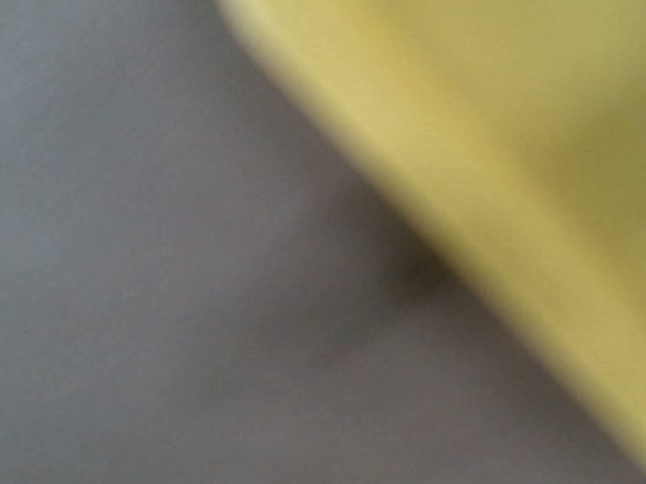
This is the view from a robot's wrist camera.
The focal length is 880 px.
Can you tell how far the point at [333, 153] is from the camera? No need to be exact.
23 cm
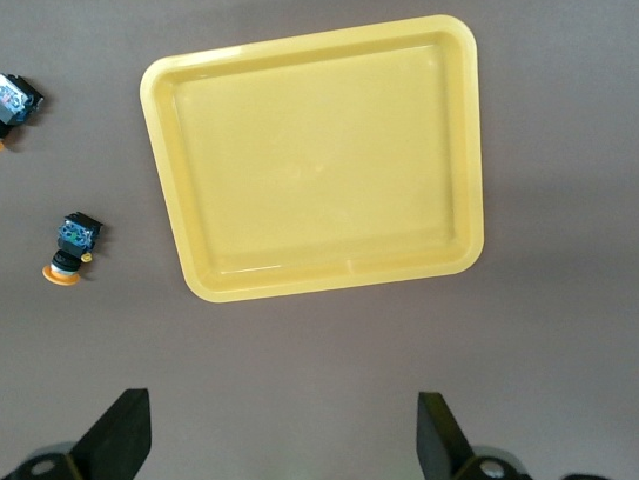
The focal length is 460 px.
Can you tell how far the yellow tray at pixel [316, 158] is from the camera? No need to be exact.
49 cm
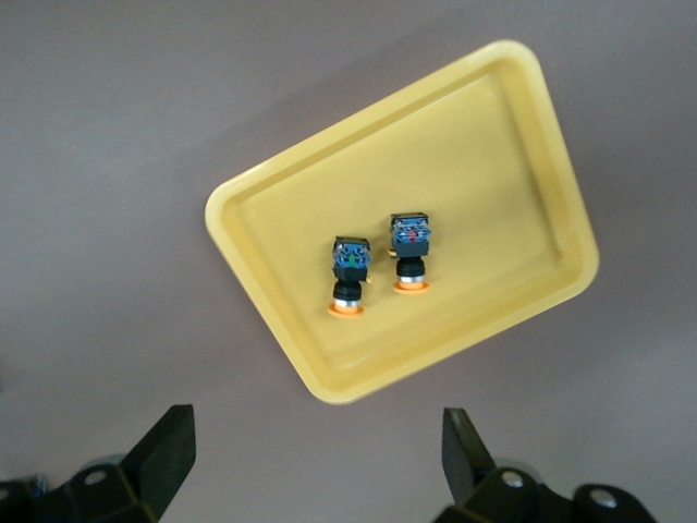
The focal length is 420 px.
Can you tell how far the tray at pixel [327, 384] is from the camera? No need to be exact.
46 cm
